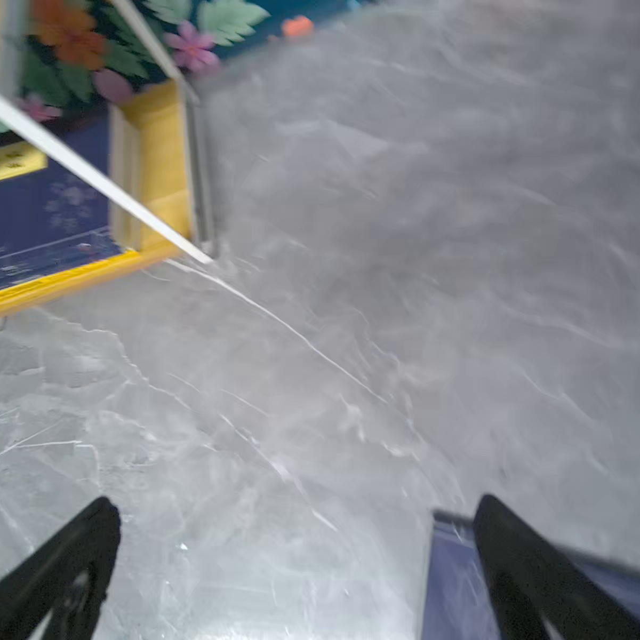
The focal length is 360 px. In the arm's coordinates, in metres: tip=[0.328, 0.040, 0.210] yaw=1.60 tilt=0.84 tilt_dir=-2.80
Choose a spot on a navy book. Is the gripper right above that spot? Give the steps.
Navy book: pixel (31, 216)
Spot straight below the gripper: (372, 465)
Offset right in the picture ≈ -0.297 m
Offset up in the picture ≈ 0.210 m
Picture right, in the arm's axes = (cos(yaw), sin(yaw)) = (cos(1.60), sin(1.60)) = (-0.029, 1.000)
Picture up, in the arm's axes = (-sin(yaw), cos(yaw)) = (-1.000, -0.029)
Move = offset right × picture right + offset up × picture up = -0.297 × (-0.029, 1.000) + 0.210 × (-1.000, -0.029) = (-0.201, -0.303) m
New position = tip + move = (0.328, 0.040) + (-0.201, -0.303) = (0.127, -0.263) m
Distance to move = √((-0.201)² + (-0.303)²) = 0.364 m
Lined up (within 0.02 m)? 0.364 ≥ 0.02, so no
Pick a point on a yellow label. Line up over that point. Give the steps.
Yellow label: pixel (3, 163)
Spot straight below the gripper: (372, 465)
Offset right in the picture ≈ -0.332 m
Offset up in the picture ≈ 0.265 m
Picture right, in the arm's axes = (cos(yaw), sin(yaw)) = (cos(1.60), sin(1.60)) = (-0.029, 1.000)
Picture up, in the arm's axes = (-sin(yaw), cos(yaw)) = (-1.000, -0.029)
Move = offset right × picture right + offset up × picture up = -0.332 × (-0.029, 1.000) + 0.265 × (-1.000, -0.029) = (-0.255, -0.340) m
New position = tip + move = (0.328, 0.040) + (-0.255, -0.340) = (0.073, -0.300) m
Distance to move = √((-0.255)² + (-0.340)²) = 0.425 m
Lined up before the move (within 0.02 m)? 0.425 ≥ 0.02, so no
